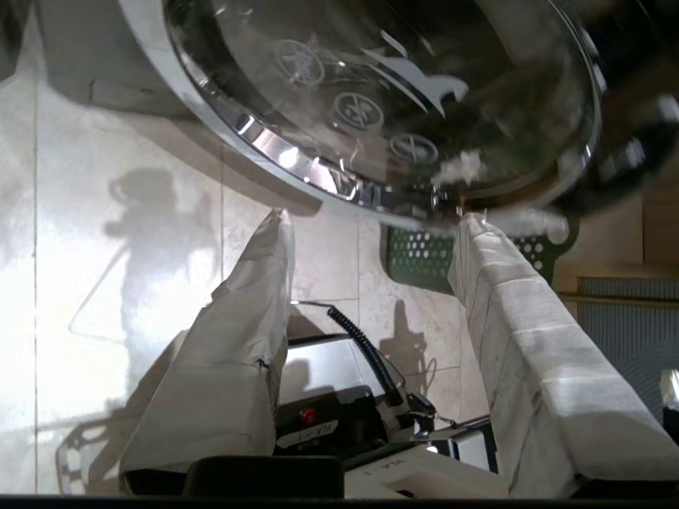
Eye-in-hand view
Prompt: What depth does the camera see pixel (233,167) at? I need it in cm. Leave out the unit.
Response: 101.9

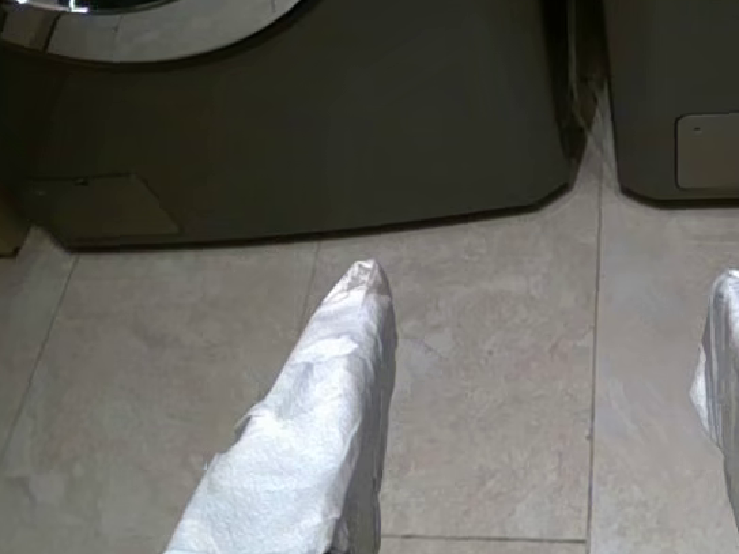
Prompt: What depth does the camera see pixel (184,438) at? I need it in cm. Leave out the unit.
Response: 102.7

